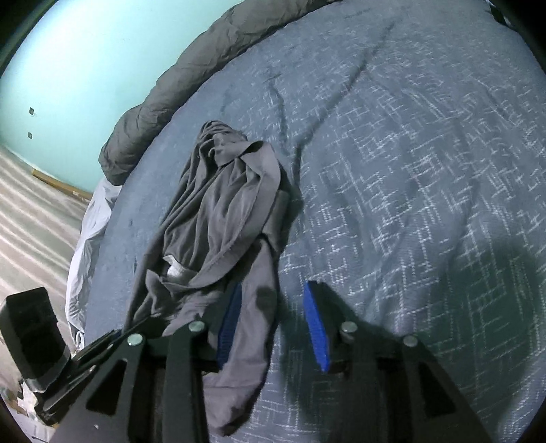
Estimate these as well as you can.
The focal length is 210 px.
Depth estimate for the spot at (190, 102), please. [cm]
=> about 61.1 cm
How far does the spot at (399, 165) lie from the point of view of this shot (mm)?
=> about 104 mm
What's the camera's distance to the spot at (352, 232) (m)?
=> about 0.112 m
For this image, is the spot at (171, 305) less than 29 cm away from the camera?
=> yep
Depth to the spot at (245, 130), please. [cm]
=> about 23.3 cm
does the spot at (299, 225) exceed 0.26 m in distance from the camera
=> nope
